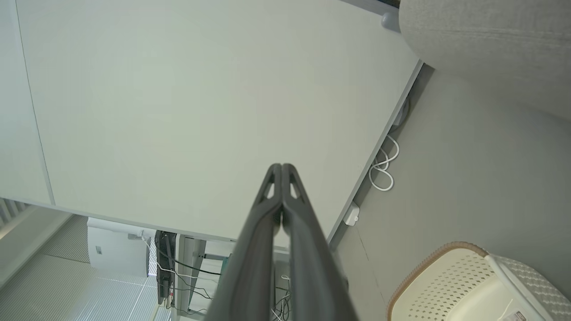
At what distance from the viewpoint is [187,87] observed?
659 millimetres

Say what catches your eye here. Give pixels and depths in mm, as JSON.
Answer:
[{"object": "basket", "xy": [463, 286], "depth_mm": 428}]

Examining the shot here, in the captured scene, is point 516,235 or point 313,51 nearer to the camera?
point 516,235

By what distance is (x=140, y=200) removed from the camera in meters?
0.858

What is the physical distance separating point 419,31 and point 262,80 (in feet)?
1.462

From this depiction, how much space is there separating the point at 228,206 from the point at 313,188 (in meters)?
0.355

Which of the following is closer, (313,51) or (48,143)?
(313,51)

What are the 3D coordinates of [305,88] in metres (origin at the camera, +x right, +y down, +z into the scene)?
(0.070, -0.220, 0.682)

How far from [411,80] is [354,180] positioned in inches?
15.70

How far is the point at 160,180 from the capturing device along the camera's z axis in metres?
0.818

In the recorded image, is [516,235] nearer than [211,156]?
Yes

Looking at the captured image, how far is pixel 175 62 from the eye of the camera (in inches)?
24.56

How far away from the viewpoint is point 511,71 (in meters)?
0.199

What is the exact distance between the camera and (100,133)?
2.346 ft

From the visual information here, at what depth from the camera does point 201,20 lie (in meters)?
0.578

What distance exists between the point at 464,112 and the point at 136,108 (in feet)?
3.116

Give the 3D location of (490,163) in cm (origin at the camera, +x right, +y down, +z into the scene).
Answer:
(46.4, 1.0, 47.0)

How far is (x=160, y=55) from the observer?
0.611 meters
